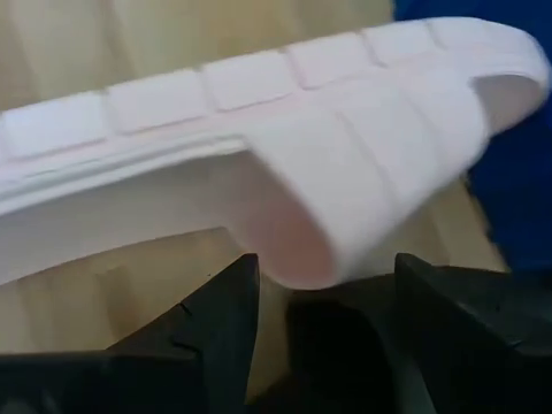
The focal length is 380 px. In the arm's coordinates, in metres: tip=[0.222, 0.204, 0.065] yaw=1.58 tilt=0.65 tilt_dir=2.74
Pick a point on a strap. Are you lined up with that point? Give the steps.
Strap: pixel (314, 197)
Spot straight below the gripper: (336, 269)
Offset right in the image ≈ -0.011 m
Offset up in the image ≈ 0.018 m
Image right, in the arm's axes = (cos(yaw), sin(yaw)) = (cos(1.58), sin(1.58)) = (-0.009, 1.000)
Image up, in the arm's axes = (-sin(yaw), cos(yaw)) = (-1.000, -0.009)
Move = offset right * image right + offset up * image up = -0.011 * (-0.009, 1.000) + 0.018 * (-1.000, -0.009) = (-0.018, -0.011) m
New position = tip + move = (0.222, 0.204) + (-0.018, -0.011) = (0.204, 0.193) m
Distance to move = sqrt((-0.018)^2 + (-0.011)^2) = 0.021 m
Lined up (within 0.02 m)? 0.021 >= 0.02, so no
